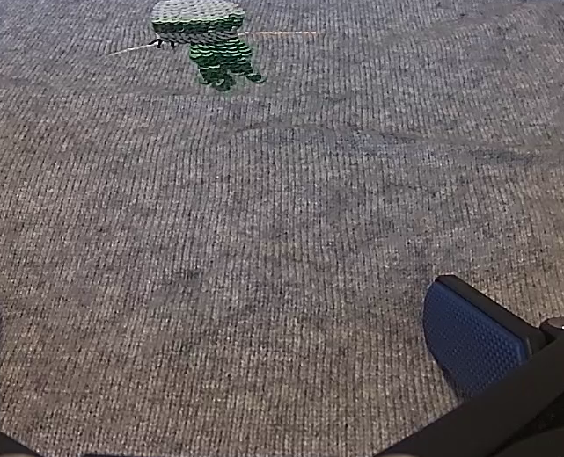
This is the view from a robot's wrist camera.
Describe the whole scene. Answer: A grey, ribbed, knit-looking material fills nearly the entire view, with a few faint creases. Near the top is a decoration with a pale upper part and green lower part, with thin lines extending to either side. A black gripper arm with a blue textured pad reaches in from the lower right.
depth of the point @ <210, 39> Answer: 21.6 centimeters
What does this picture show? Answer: It shows a grey ribbed fabric surface with a small green and whitish scaly-textured decoration at the top and a blue-padded gripper finger at the lower right.
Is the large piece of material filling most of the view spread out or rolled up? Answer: Spread out
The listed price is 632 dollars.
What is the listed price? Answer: The listed price is 632 dollars.
